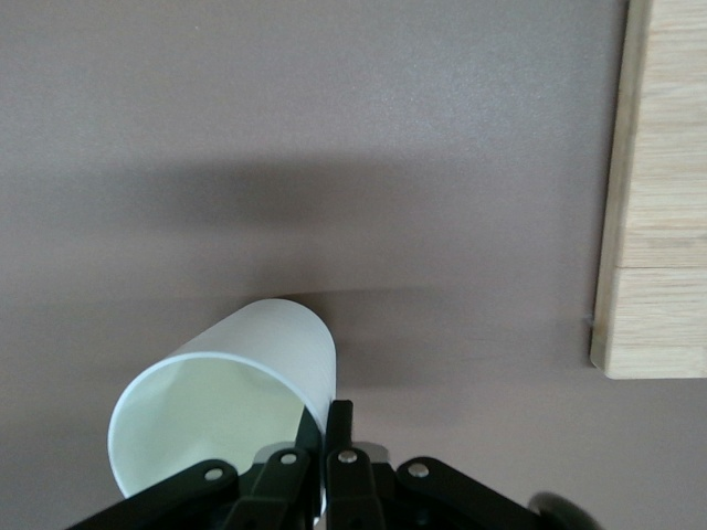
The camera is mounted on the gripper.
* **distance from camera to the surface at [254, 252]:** 20 cm
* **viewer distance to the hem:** not in view
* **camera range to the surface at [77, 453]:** 23 cm
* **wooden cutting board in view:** yes
